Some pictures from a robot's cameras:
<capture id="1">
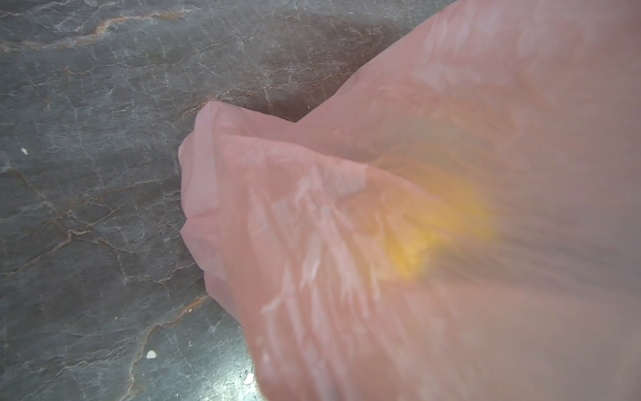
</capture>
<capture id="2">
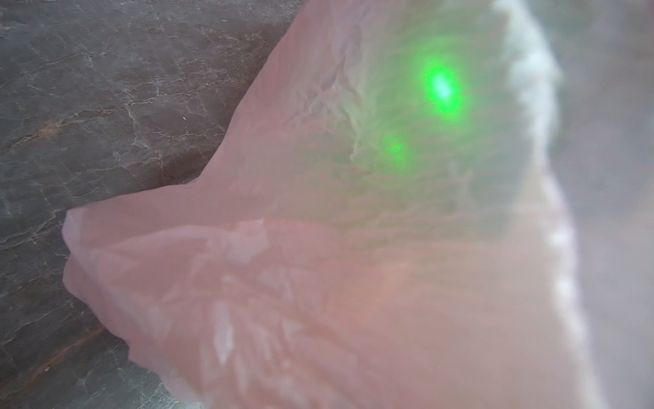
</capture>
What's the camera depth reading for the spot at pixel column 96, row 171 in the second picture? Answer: 0.212 m
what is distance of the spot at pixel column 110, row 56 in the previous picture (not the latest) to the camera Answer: 0.214 m
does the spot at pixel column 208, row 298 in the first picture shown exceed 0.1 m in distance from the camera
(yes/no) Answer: yes
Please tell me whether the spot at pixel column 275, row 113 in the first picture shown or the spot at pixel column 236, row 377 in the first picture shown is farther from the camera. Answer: the spot at pixel column 275, row 113 in the first picture shown
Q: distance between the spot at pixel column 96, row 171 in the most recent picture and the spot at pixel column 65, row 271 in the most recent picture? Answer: 0.084 m
